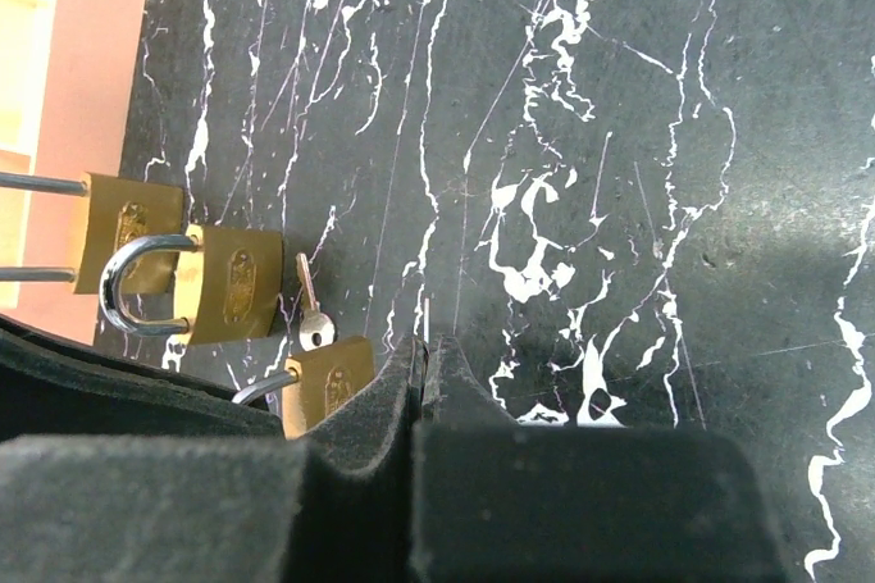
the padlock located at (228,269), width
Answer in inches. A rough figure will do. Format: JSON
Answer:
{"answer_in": 2}
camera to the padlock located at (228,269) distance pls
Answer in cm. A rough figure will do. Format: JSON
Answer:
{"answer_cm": 22}
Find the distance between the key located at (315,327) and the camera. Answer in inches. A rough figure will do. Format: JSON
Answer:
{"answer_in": 9}
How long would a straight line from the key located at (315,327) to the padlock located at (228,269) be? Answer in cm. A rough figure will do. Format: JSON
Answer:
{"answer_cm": 4}
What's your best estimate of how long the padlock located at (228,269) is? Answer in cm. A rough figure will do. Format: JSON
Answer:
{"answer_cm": 7}
